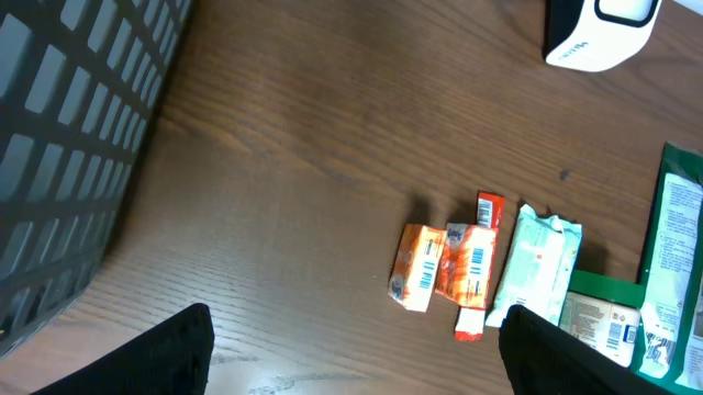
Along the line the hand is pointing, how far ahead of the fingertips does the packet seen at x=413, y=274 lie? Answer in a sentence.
The packet seen at x=413, y=274 lies ahead of the gripper tips, along the gripper axis, by 18.0 cm.
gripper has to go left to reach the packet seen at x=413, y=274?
no
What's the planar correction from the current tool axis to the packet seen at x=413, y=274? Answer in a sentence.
The alignment correction needed for the packet seen at x=413, y=274 in the tool frame is 5.2 cm to the right and 12.5 cm down.
